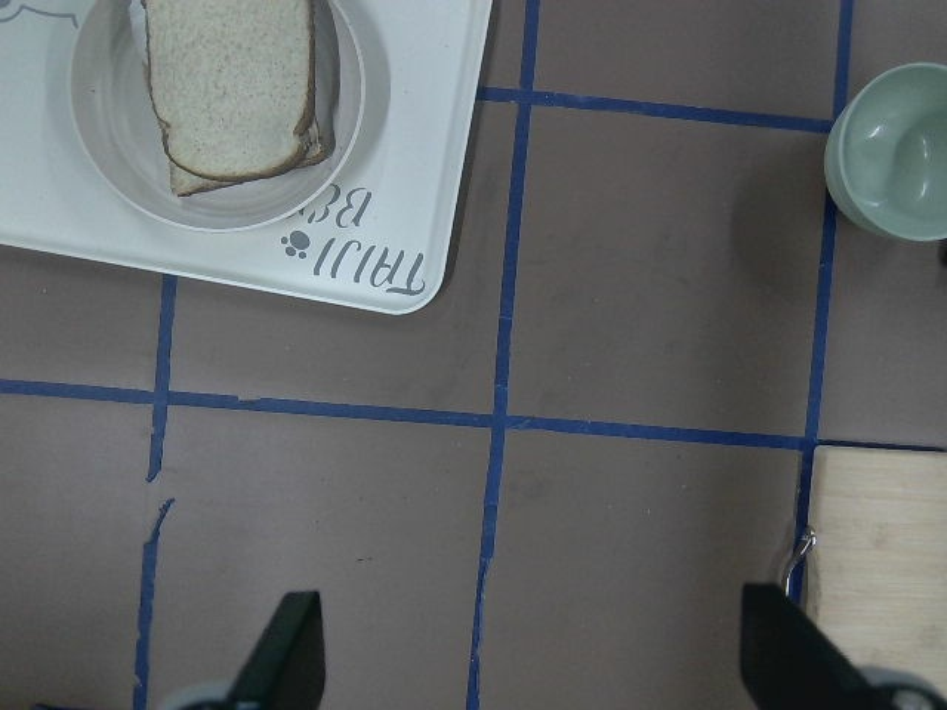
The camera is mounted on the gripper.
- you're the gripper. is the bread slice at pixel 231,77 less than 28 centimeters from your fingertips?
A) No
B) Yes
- A
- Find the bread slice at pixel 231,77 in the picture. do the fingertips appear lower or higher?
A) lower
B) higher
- A
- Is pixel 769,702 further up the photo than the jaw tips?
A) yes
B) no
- B
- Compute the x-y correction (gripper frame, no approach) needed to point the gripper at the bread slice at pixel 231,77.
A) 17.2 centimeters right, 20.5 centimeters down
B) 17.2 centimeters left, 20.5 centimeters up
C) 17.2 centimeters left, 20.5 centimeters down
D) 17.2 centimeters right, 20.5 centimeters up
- B
